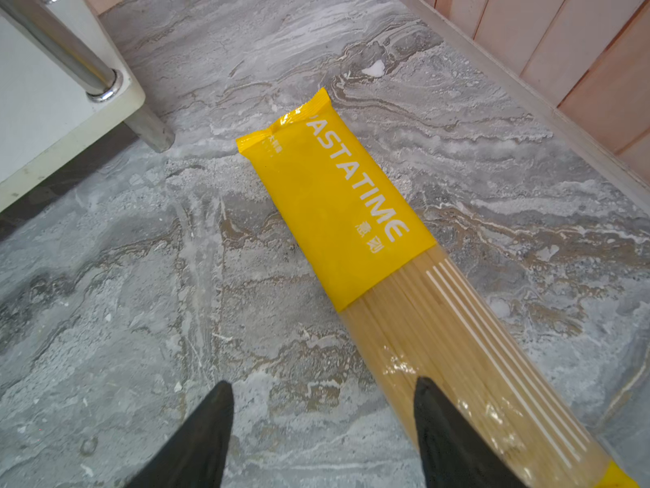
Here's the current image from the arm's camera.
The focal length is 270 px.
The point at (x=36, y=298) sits 9.4 in from the camera.
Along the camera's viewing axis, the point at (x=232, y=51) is 11.6 in out.
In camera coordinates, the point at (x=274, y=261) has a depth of 8.6 in.
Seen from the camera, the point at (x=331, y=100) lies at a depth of 10.1 in.
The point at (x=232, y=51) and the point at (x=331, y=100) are 5.3 in apart.
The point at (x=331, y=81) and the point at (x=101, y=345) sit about 11.7 in from each other.
